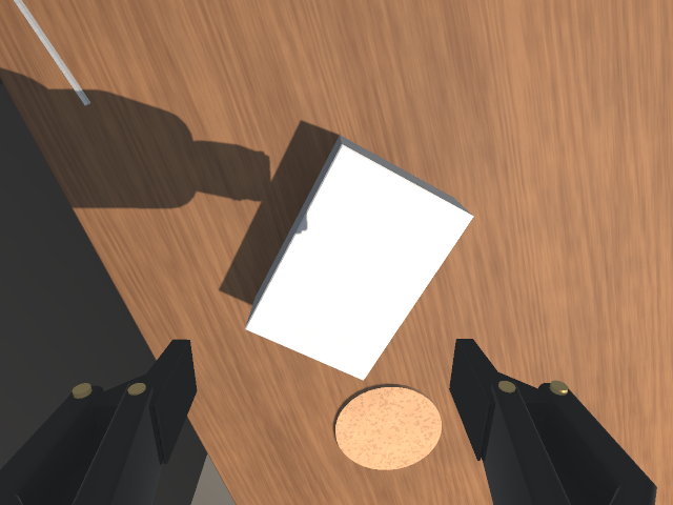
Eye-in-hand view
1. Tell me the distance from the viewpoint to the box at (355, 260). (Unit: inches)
It's about 10.5 in away.
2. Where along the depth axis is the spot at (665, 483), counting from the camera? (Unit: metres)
Roughly 0.410 m from the viewpoint.
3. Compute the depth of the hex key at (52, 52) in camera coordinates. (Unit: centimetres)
Around 26.1 cm.
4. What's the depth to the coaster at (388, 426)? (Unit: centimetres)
I'd estimate 37.3 cm.
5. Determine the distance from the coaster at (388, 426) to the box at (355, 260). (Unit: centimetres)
Roughly 18.3 cm.
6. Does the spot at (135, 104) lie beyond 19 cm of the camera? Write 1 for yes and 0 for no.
1
